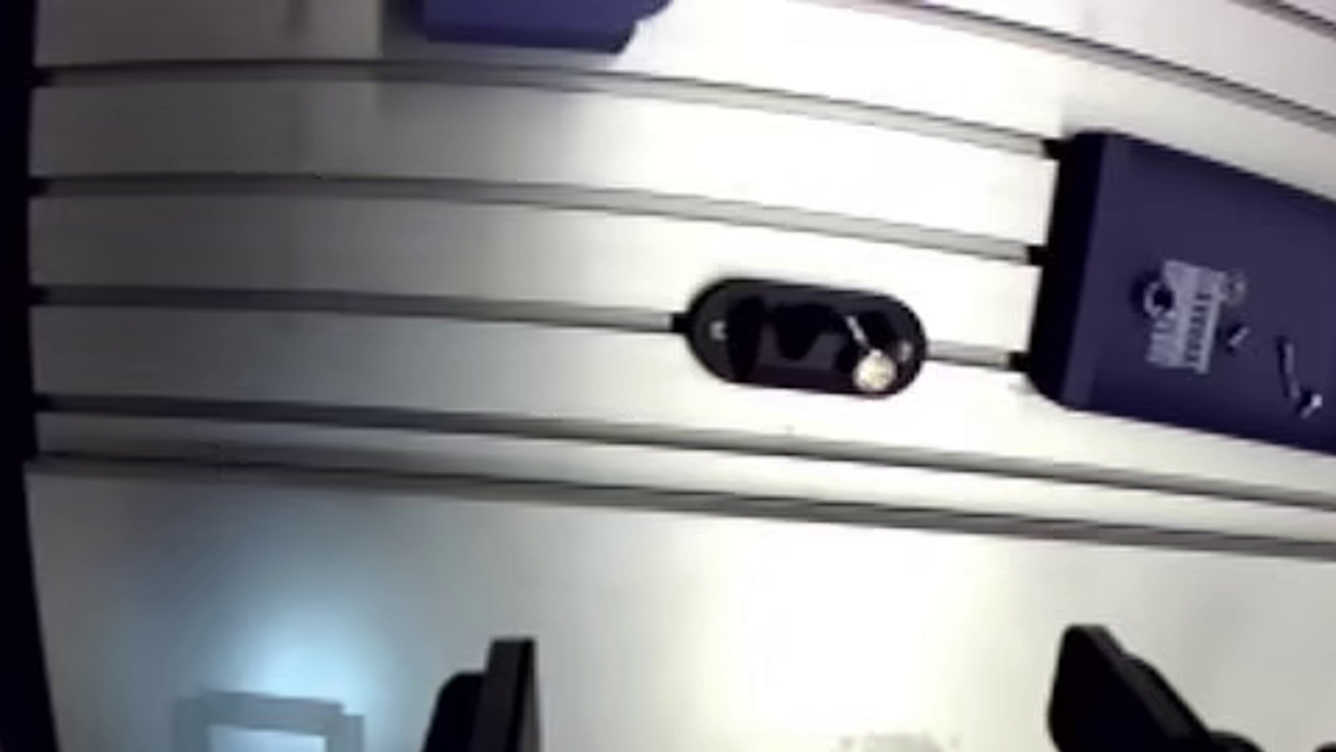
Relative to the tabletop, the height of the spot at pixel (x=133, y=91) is 0.0 centimeters.
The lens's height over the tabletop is 45.2 centimeters.
